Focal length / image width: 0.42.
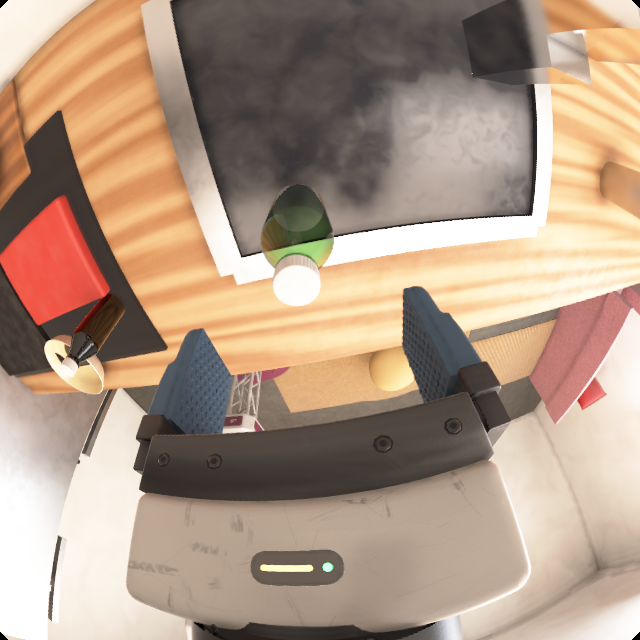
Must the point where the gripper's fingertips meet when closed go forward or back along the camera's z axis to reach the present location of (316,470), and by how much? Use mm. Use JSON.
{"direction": "back", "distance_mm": 76}

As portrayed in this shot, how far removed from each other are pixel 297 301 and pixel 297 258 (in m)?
0.029

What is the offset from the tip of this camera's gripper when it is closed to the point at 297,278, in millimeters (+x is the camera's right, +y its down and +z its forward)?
(-8, -36, 40)

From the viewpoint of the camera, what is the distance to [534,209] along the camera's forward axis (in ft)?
1.066

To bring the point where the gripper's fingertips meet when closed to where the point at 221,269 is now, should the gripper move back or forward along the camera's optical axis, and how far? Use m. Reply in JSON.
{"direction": "forward", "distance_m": 0.240}

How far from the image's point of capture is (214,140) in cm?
26.6

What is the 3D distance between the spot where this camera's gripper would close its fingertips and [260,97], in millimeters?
302

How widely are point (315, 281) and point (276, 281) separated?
25mm

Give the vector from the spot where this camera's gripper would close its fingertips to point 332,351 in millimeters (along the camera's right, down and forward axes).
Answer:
(31, 53, 394)

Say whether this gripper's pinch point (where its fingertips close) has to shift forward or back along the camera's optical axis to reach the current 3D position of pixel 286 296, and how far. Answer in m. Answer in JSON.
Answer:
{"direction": "forward", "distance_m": 0.048}

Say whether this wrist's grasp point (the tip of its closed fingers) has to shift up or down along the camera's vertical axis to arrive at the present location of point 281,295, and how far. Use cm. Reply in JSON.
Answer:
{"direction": "up", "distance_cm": 2.5}

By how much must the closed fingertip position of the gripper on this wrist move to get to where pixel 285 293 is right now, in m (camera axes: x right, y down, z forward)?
(-0.017, -0.027, 0.047)

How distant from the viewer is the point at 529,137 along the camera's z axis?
0.846 feet

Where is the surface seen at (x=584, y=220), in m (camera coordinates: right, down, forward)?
(0.573, -0.216, 0.352)

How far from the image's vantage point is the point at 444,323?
9.3cm

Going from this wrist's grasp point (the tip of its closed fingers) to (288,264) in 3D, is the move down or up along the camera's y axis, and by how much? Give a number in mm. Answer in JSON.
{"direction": "up", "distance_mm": 44}

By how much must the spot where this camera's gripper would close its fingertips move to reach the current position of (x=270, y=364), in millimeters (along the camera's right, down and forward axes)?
(-95, 82, 406)

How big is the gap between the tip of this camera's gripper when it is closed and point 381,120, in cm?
30.1

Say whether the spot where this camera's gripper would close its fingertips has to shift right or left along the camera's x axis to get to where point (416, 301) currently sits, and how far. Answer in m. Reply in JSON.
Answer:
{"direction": "right", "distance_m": 0.046}

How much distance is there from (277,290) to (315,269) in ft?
0.094
